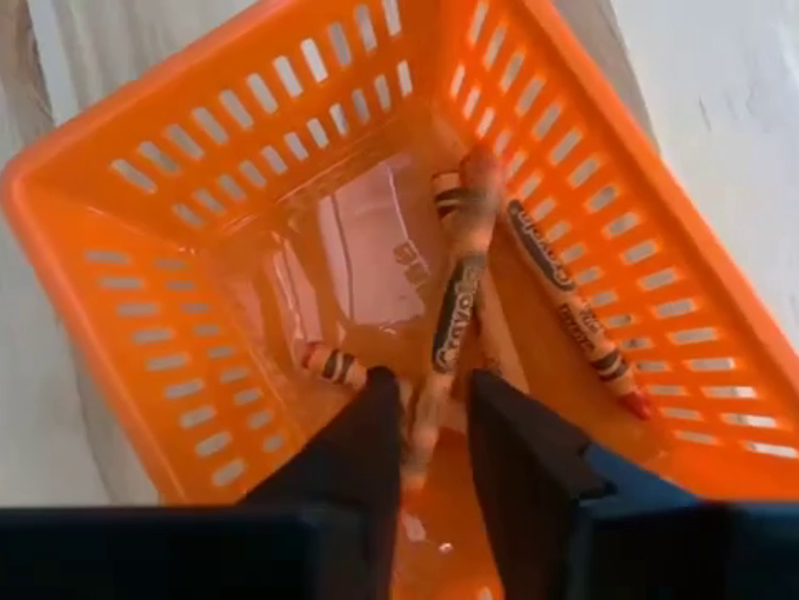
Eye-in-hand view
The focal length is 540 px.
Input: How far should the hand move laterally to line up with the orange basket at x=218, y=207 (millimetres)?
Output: 59 millimetres to the left
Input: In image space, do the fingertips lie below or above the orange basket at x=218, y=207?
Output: below
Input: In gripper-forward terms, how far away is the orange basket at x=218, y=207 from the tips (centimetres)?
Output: 5.4 centimetres
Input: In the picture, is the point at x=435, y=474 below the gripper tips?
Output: yes
